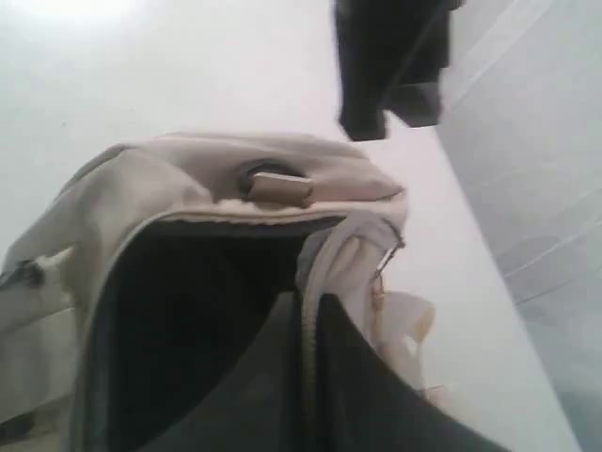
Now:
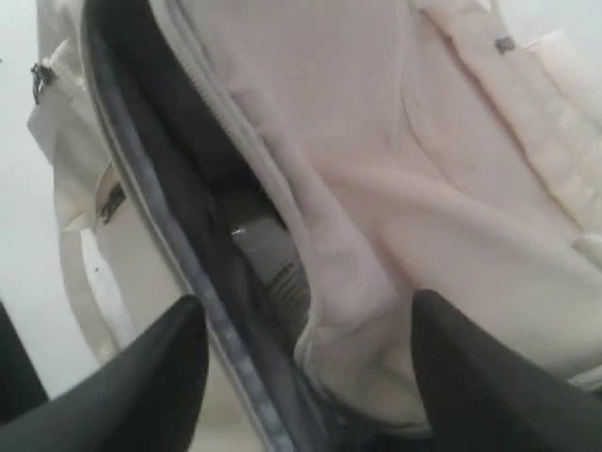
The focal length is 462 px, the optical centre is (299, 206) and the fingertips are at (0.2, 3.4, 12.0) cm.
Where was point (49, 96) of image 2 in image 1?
[19, 295]
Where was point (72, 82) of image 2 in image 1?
[60, 296]
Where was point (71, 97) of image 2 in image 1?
[52, 311]
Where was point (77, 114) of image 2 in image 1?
[42, 333]
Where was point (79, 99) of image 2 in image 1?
[58, 316]
